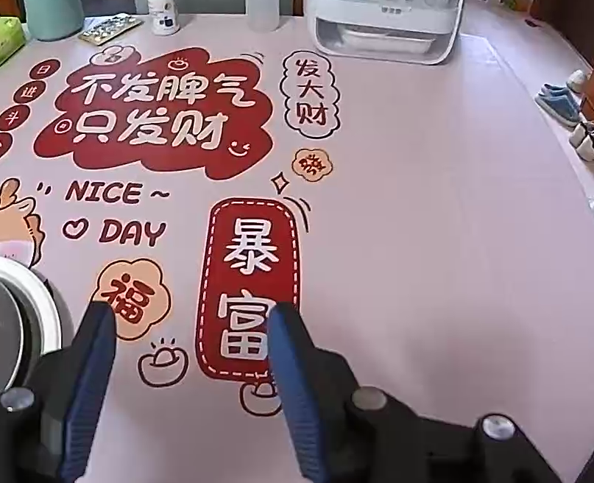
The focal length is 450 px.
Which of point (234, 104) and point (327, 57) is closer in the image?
point (234, 104)

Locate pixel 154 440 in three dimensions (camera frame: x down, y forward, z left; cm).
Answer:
(16.9, 33.6, 11.0)

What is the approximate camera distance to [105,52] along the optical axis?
670 mm

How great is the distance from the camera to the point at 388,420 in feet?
0.267

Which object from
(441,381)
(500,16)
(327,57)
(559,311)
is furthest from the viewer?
(500,16)

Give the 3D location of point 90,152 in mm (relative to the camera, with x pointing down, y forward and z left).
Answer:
(-112, 521, 261)

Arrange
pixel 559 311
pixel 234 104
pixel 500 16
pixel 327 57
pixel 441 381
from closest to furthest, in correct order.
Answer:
pixel 441 381 → pixel 559 311 → pixel 234 104 → pixel 327 57 → pixel 500 16

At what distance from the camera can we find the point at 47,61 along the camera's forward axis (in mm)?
646

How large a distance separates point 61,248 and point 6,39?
1.630 ft

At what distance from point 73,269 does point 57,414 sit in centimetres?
39.4

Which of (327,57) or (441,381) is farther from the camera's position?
(327,57)

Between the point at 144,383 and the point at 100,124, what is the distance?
0.373 metres

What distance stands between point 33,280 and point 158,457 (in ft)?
0.696

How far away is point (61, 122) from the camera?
0.553 meters

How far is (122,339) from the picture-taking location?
1.264 ft

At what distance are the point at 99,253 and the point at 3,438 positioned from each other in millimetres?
407

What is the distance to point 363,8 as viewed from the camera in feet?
1.999

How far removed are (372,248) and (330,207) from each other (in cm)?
6.8

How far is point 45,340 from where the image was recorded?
35.1cm

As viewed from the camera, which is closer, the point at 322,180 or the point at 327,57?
the point at 322,180

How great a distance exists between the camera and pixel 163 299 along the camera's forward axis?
0.415 m

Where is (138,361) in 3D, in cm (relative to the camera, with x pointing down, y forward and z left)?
(11.0, 37.5, 13.7)

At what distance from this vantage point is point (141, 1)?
78.0 cm
